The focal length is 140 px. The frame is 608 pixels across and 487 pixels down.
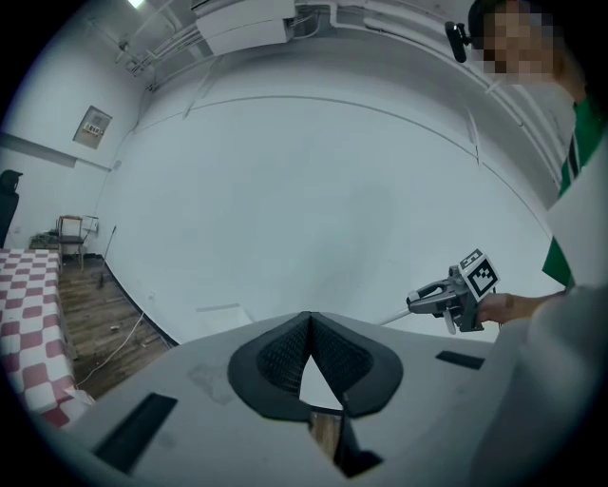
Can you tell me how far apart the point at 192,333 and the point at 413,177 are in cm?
175.5

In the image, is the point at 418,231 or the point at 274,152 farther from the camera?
the point at 274,152

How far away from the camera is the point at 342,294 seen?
2.245 ft

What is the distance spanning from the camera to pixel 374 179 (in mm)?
688

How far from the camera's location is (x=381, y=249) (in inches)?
26.48

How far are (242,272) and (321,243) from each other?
17.87 inches

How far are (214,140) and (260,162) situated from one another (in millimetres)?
496

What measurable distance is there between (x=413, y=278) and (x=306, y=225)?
634 mm

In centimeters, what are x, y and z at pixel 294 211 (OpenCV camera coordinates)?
(-5.6, -16.5, 72.7)

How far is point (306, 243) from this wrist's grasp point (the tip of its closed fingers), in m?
0.61

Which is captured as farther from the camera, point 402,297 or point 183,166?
point 183,166

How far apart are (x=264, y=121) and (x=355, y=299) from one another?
4.038 feet

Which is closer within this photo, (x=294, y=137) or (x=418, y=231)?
(x=418, y=231)

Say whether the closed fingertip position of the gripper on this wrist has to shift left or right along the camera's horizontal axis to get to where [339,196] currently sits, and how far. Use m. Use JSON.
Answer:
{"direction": "right", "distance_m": 0.165}

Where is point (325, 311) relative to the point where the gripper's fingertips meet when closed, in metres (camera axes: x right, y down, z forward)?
(0.092, 0.294, 0.579)

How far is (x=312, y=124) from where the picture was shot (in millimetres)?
740

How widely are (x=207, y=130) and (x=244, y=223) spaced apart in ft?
2.96

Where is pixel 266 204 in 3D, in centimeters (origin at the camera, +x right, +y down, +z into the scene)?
(-21.2, -21.4, 74.5)

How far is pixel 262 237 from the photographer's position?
2.424ft

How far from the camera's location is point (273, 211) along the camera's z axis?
739 millimetres

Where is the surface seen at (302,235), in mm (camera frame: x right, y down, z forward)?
(-16, -41, 718)

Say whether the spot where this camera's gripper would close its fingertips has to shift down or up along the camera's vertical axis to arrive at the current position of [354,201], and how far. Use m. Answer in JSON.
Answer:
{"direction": "up", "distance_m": 0.270}

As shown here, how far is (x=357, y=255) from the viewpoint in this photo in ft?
2.25

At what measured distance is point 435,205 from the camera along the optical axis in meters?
0.64

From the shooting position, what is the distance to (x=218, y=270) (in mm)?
758
